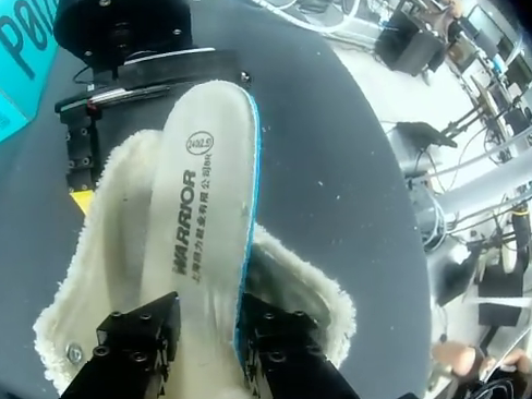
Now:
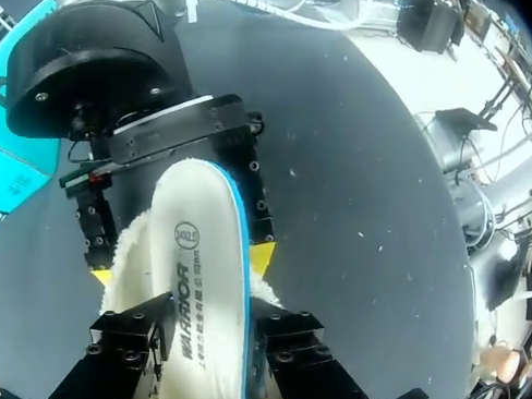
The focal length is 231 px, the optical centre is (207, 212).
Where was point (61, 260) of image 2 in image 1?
[30, 199]
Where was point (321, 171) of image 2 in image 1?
[288, 132]
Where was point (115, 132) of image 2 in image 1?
[125, 63]
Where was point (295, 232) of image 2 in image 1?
[265, 176]
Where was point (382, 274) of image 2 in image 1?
[340, 221]
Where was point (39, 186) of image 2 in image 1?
[16, 130]
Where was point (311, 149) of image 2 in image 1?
[281, 114]
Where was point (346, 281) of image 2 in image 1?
[309, 222]
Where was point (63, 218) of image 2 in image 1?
[39, 157]
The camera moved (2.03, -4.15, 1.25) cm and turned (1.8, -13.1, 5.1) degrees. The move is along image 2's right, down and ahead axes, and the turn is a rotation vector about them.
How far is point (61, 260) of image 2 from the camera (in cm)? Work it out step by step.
Match in image 1: (30, 199)
Lens distortion: too large to triangulate
Depth by eye ≈ 19.5 cm
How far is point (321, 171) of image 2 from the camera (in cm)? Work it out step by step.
Match in image 1: (288, 132)
Lens distortion: too large to triangulate
Depth by eye ≈ 15.0 cm
